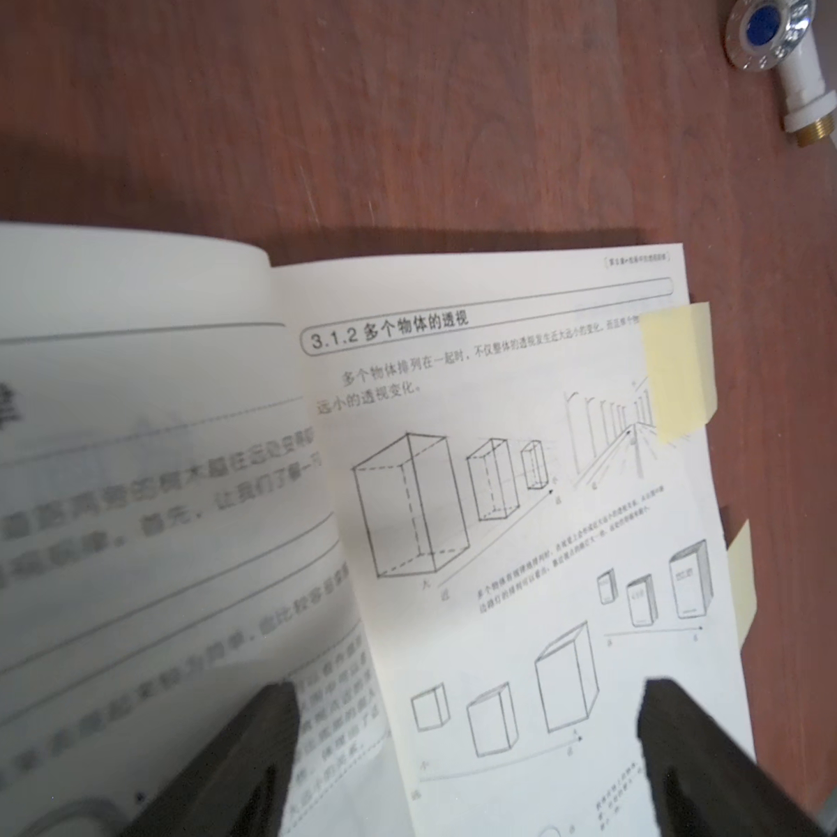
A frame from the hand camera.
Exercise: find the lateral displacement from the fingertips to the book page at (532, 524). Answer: right by 0.8 in
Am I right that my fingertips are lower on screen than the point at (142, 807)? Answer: no
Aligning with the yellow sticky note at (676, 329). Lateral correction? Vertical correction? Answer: right by 3.6 in; up by 1.1 in
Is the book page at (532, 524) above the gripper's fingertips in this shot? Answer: yes
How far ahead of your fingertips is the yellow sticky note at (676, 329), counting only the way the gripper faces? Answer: 5.6 in
